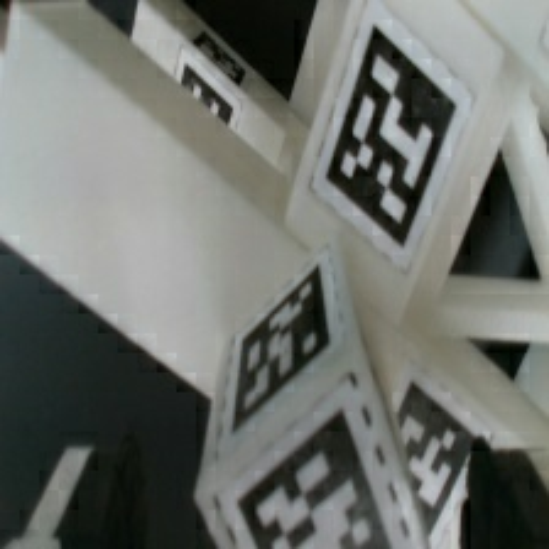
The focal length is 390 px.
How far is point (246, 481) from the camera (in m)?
0.062
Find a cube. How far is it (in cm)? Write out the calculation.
Pixel: (302, 449)
Endpoints: (204, 453), (379, 395)
Size in pixels = √((379 - 204)² + (453 - 395)²) = 184 px
Physical size ≈ 3.0 cm
Depth = focal length × physical size / size in pixels = 390 × 3.0 / 184 = 6.4 cm
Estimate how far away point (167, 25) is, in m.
0.144
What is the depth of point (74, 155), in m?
0.082
